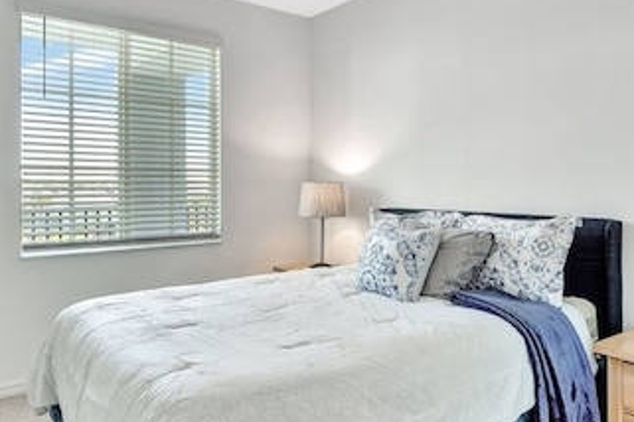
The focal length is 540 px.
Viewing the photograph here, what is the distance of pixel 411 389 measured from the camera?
1.78 metres

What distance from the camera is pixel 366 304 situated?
247cm

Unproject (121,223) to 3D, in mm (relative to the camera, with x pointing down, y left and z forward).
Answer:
(77, 1336, 3844)

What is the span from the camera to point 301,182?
4699 mm

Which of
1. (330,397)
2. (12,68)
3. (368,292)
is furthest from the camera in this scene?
(12,68)

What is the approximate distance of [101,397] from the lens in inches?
71.2

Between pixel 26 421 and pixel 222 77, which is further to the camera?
pixel 222 77

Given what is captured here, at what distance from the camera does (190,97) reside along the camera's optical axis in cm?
408

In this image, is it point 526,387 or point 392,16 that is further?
point 392,16

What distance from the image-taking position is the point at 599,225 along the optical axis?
8.40ft

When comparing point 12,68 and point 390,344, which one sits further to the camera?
point 12,68

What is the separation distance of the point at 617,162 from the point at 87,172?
316 cm

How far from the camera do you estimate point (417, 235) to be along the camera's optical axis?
2632 millimetres

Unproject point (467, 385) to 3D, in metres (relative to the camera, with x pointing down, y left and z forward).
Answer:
(0.60, -0.53, 1.91)

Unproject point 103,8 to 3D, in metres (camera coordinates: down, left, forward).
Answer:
(-1.36, 1.42, 3.63)

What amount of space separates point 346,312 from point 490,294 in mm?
677

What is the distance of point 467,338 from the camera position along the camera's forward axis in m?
2.02

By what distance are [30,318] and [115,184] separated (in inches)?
38.2

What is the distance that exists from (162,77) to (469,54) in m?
2.15

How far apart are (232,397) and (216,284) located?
135cm

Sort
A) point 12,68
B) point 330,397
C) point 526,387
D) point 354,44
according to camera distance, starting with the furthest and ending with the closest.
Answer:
point 354,44 → point 12,68 → point 526,387 → point 330,397

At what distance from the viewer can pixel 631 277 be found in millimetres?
2536

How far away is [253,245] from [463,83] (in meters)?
2.11
